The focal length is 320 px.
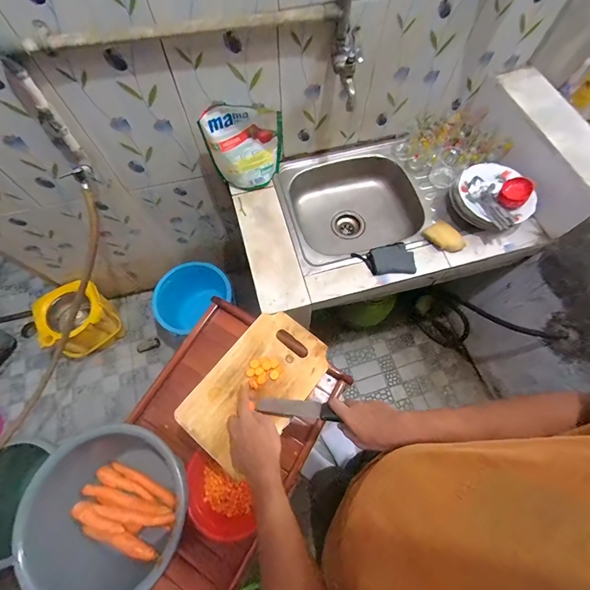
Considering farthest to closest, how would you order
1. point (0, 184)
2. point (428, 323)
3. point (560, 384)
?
point (428, 323), point (560, 384), point (0, 184)

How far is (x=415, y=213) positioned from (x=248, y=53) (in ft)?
2.08

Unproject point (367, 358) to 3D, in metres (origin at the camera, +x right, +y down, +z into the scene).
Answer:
(0.331, 0.291, 1.448)

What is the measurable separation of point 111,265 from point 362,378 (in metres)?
1.15

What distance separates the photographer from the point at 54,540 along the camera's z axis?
59.8cm

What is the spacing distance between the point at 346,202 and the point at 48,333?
1.22 metres

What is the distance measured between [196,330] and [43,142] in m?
0.59

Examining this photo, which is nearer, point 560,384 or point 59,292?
point 560,384

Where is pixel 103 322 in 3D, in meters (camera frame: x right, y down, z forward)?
(-0.799, 0.117, 1.325)

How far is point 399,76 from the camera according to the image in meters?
0.85

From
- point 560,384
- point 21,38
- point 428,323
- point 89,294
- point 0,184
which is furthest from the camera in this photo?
point 428,323

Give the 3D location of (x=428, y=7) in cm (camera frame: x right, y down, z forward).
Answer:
(29.6, -63.6, 70.7)

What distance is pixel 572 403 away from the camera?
0.39m

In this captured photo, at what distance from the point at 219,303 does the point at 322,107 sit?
0.61m

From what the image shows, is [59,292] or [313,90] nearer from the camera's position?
[313,90]

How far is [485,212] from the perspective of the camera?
0.85 metres

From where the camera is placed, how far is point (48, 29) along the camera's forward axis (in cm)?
57.4

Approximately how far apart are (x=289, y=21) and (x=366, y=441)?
817 millimetres

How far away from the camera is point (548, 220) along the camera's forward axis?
0.90m

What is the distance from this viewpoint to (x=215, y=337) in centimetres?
85.8

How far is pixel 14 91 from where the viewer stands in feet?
2.18

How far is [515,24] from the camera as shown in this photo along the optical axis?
81.8cm

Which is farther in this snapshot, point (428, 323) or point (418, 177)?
point (428, 323)
